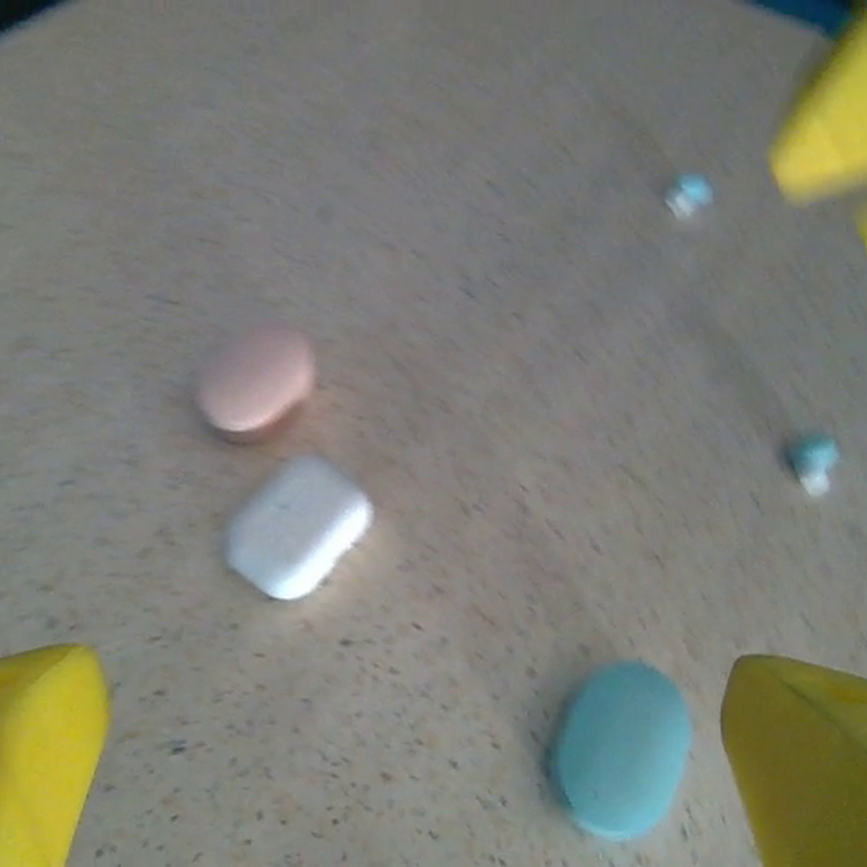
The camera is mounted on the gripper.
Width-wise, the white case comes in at six centimetres.
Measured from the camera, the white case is twenty-eight centimetres away.
